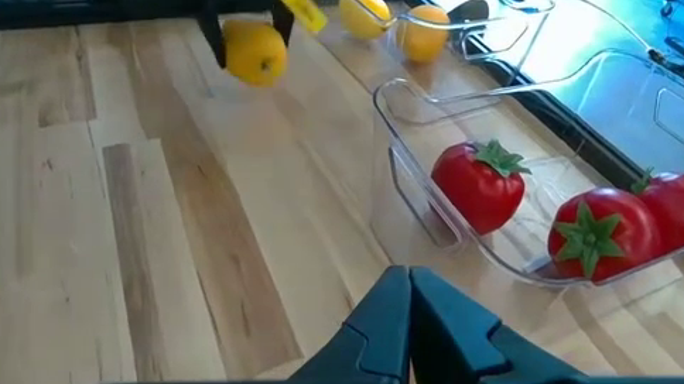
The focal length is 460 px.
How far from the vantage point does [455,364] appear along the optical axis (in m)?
0.066

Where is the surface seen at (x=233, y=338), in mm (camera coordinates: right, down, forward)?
(-64, 87, 275)

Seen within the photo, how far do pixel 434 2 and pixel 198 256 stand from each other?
476 mm

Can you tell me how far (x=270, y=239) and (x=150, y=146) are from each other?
14.4 cm

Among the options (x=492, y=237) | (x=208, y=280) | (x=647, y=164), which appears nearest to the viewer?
(x=208, y=280)

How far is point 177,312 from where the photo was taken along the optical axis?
28.4cm

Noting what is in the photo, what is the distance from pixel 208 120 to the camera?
424mm

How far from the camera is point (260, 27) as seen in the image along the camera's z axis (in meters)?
0.410

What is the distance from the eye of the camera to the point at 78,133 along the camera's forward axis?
397mm

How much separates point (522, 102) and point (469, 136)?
0.096 meters

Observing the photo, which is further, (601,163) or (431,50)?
(431,50)

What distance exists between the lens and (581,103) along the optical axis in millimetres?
474

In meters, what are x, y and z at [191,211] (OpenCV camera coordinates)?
(-0.110, 0.014, 0.345)

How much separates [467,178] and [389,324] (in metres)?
0.250

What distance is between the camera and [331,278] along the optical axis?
0.311 meters

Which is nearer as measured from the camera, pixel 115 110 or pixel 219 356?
pixel 219 356

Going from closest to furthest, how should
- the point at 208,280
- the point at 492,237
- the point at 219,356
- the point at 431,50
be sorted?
1. the point at 219,356
2. the point at 208,280
3. the point at 492,237
4. the point at 431,50

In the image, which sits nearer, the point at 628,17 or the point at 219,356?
the point at 219,356

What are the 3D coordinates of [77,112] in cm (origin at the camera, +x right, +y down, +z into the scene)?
(-23.1, -6.9, 41.7)

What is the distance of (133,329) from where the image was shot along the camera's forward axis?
274 millimetres

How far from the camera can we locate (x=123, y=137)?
39.7cm

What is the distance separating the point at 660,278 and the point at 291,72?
38.9cm

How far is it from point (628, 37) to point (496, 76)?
304.6 centimetres
